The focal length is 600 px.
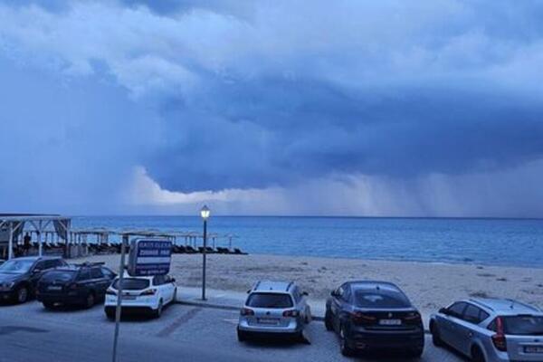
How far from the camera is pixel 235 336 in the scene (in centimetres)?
1619

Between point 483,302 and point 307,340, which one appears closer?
point 483,302

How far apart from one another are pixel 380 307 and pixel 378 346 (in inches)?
33.9

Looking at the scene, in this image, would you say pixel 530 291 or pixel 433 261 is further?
pixel 433 261

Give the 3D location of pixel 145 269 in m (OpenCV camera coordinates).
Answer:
(-2.20, 1.54, 10.38)

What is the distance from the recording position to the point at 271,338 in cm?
1506

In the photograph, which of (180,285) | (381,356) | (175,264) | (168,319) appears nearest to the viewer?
(381,356)

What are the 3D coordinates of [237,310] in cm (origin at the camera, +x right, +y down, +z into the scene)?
(-117, 448, 2056)

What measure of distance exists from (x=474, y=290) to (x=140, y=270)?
939 inches

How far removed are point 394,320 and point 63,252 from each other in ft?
139

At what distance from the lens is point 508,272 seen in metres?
46.5

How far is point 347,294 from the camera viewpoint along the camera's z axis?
14.6 metres

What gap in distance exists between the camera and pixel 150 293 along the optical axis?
59.8ft

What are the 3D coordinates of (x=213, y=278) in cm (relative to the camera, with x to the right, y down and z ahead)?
(-327, 545, 3338)

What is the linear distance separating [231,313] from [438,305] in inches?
346

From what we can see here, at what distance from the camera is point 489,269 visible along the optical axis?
51.1 metres

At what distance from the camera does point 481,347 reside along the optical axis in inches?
465

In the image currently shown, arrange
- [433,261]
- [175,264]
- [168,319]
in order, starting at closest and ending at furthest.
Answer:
1. [168,319]
2. [175,264]
3. [433,261]

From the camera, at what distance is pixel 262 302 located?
1493 centimetres

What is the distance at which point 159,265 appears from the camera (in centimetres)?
1085

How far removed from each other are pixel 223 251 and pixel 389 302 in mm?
64363

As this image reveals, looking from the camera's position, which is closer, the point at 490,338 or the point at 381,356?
the point at 490,338

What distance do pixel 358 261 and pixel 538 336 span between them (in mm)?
47029
